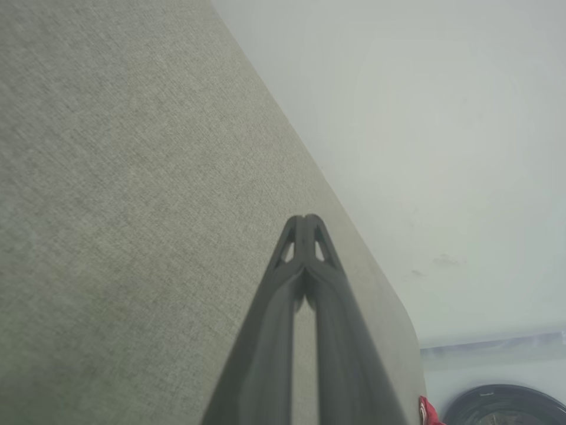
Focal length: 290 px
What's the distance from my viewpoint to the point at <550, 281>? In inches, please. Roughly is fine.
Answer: The camera sees the point at <550, 281> at a depth of 31 in.
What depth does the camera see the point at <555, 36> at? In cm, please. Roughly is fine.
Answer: Looking through the camera, the point at <555, 36> is about 44 cm away.
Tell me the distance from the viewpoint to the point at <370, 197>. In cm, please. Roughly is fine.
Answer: Measured from the camera, the point at <370, 197> is 73 cm away.
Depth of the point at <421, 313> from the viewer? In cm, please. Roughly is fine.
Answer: In camera coordinates, the point at <421, 313> has a depth of 101 cm.
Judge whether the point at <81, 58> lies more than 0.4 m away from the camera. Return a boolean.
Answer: false
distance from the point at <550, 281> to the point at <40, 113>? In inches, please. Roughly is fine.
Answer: From the point at <550, 281> to the point at <40, 113> it is 47 in.
